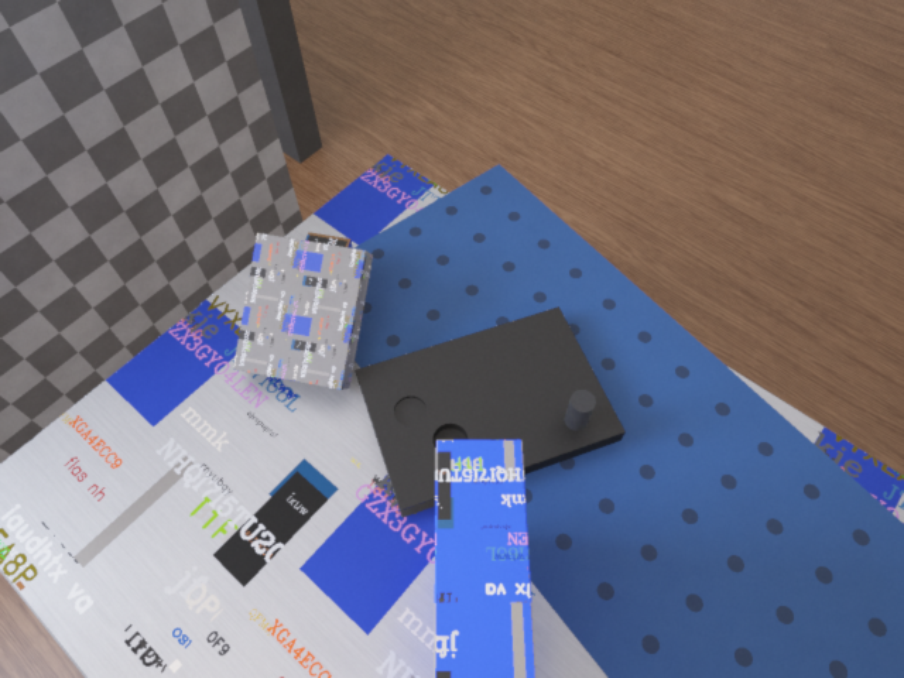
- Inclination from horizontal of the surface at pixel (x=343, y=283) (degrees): 30°
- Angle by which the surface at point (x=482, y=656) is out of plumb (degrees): 90°
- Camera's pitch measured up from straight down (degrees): 31°
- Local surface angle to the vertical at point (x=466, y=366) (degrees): 90°
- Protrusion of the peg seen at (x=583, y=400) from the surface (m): 0.04 m
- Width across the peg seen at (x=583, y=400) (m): 0.02 m
